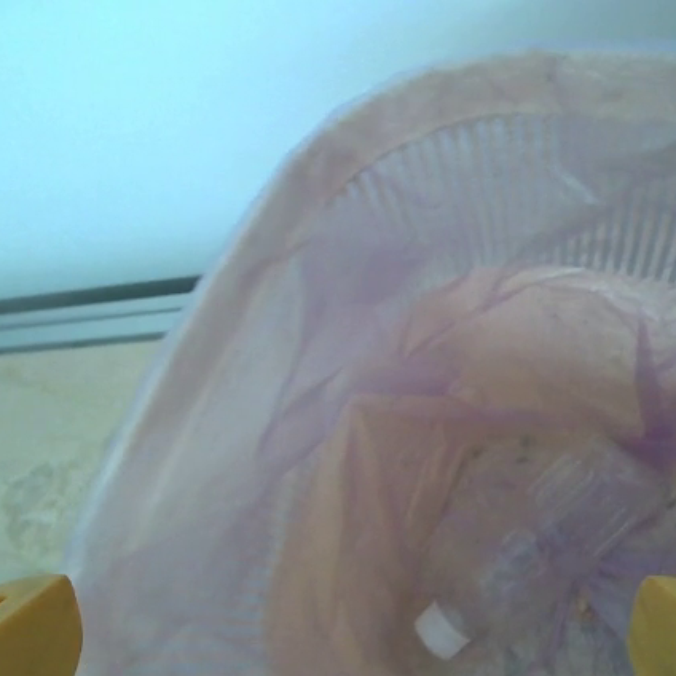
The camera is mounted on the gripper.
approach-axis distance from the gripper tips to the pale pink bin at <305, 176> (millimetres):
137
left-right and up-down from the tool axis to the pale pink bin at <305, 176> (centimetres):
left 1.6; up 4.0
